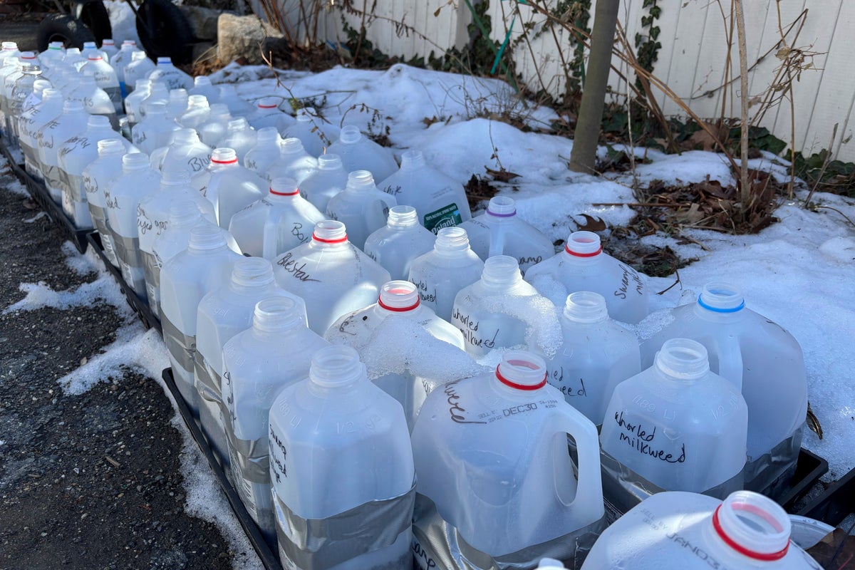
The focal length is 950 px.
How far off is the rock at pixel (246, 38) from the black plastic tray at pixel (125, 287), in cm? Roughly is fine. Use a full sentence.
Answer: As the crow flies, the black plastic tray at pixel (125, 287) to the rock at pixel (246, 38) is 192 cm.
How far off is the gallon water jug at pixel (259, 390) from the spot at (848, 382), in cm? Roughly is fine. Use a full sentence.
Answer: As the crow flies, the spot at (848, 382) to the gallon water jug at pixel (259, 390) is 77 cm.
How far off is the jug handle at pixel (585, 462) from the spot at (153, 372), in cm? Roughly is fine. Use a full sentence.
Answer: As the crow flies, the spot at (153, 372) to the jug handle at pixel (585, 462) is 80 cm.
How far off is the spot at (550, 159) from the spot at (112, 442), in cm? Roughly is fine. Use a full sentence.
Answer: As the crow flies, the spot at (112, 442) to the spot at (550, 159) is 112 cm.
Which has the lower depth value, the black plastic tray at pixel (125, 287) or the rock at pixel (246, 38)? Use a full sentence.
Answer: Between the rock at pixel (246, 38) and the black plastic tray at pixel (125, 287), the nearer to the camera turns out to be the black plastic tray.
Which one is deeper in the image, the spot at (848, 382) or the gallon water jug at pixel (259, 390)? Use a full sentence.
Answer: Checking the gallon water jug at pixel (259, 390) against the spot at (848, 382), the farther from the camera turns out to be the spot at (848, 382).
